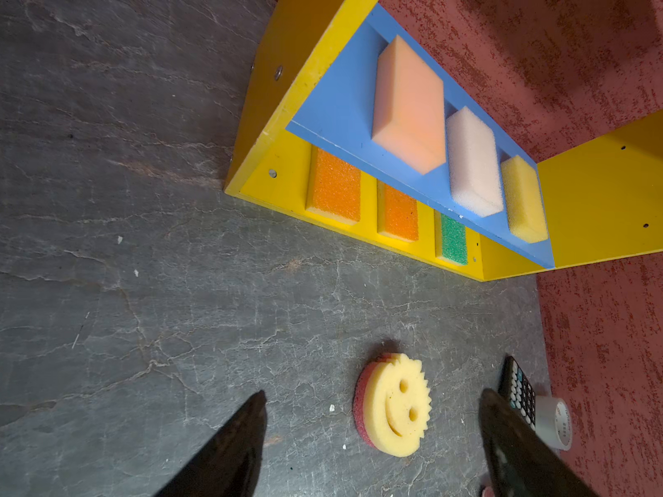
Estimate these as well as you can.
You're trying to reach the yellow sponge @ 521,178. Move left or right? Right.
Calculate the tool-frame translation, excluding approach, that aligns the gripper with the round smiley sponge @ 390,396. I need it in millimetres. Right by 25mm; down by 214mm.
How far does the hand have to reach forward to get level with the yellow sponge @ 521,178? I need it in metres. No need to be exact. Approximately 0.34m.
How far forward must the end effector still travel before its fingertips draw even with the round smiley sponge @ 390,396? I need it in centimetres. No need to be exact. Approximately 16cm.
